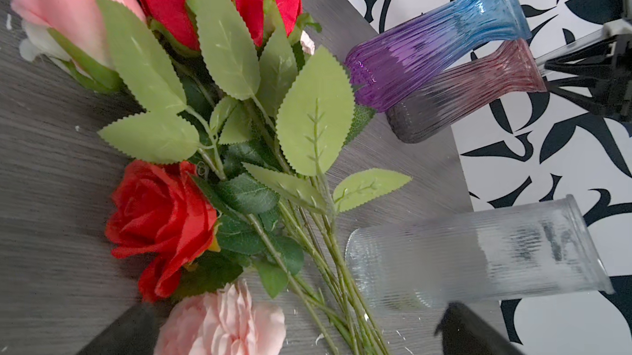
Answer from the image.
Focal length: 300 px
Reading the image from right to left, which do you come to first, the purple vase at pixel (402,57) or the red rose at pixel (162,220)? the purple vase
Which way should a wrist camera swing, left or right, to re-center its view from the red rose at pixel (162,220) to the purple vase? right
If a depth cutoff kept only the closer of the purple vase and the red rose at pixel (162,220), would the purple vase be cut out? yes
